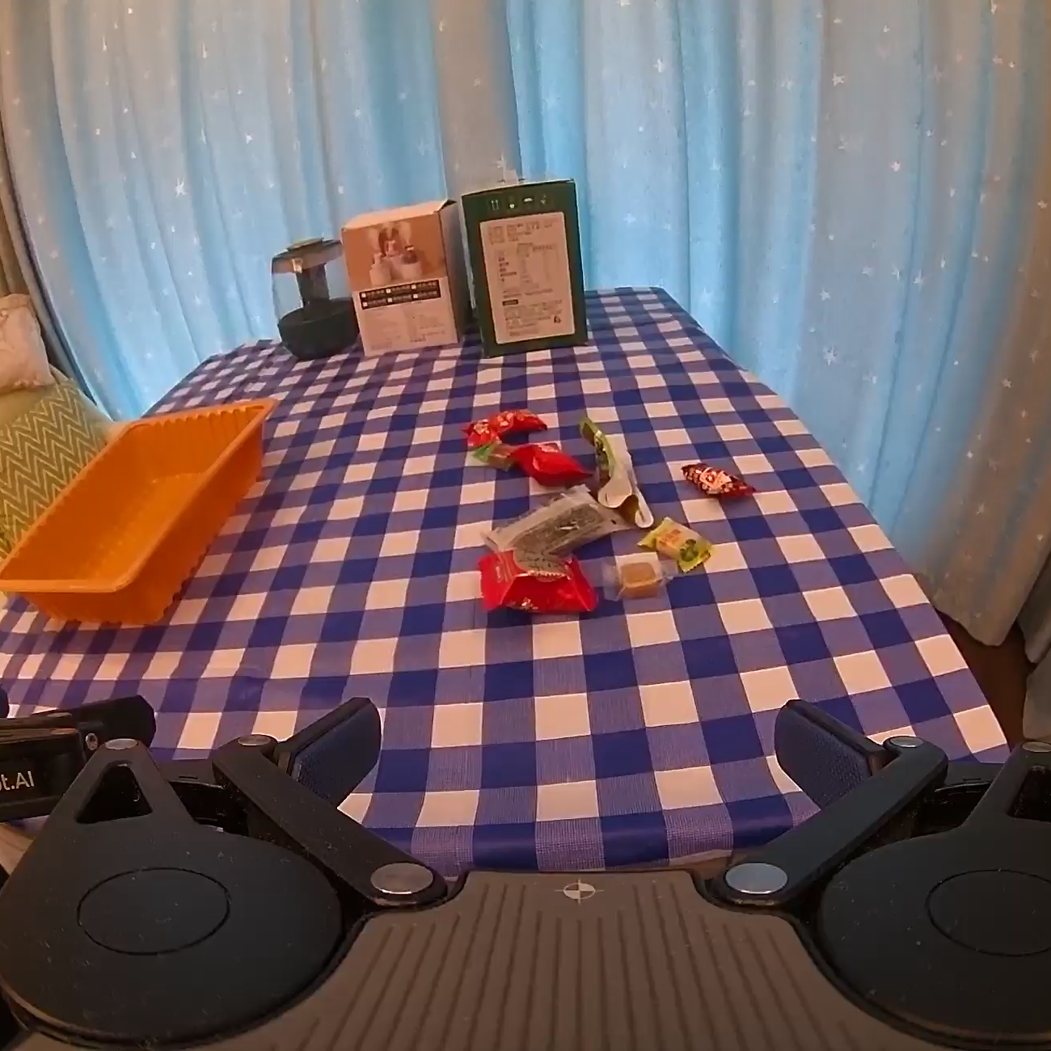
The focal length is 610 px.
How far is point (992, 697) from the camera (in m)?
1.11
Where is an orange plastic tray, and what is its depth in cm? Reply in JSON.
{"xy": [115, 549], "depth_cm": 45.9}
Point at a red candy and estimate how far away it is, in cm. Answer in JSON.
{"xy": [528, 581], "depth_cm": 34.5}
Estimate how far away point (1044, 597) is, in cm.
106.8
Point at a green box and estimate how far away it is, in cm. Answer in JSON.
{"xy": [523, 231], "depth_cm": 59.5}
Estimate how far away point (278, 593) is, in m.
0.40
